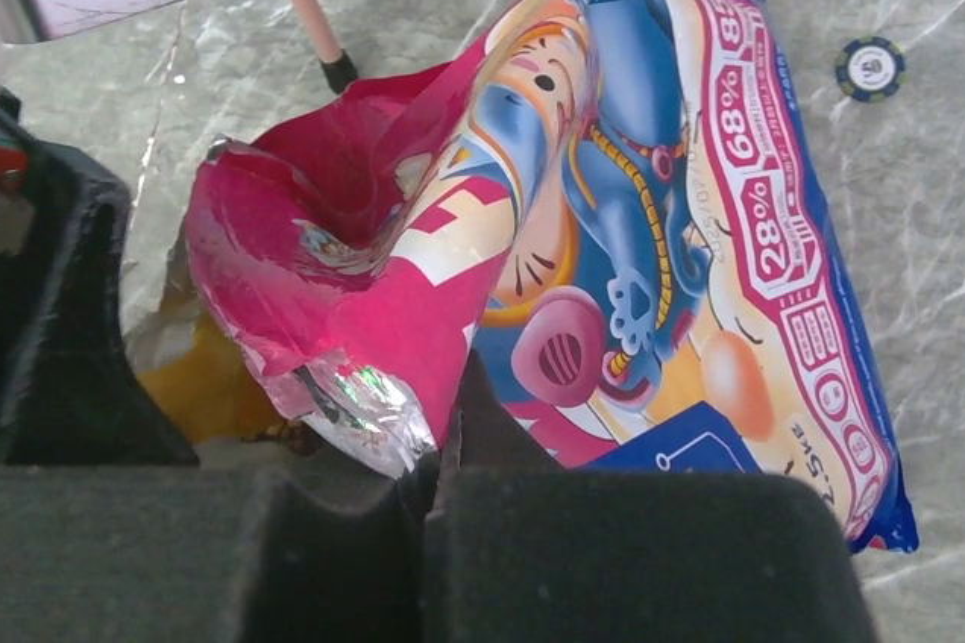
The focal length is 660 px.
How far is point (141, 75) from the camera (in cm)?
42.7
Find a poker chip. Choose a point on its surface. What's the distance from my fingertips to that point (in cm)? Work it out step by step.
Where the fingertips would meet: pixel (450, 359), depth: about 14.9 cm
Poker chip: pixel (868, 59), depth: about 39.4 cm
Forward = object depth - fingertip depth = 39.4 - 14.9 = 24.5 cm
Right of the fingertips: about 24.3 cm
Down from the fingertips: about -14.9 cm
Straight-line distance = sqrt(forward^2 + right^2 + down^2) = sqrt(24.5^2 + 24.3^2 + (-14.9)^2) = 37.6 cm
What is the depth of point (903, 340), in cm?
39.1
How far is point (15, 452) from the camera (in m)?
0.13
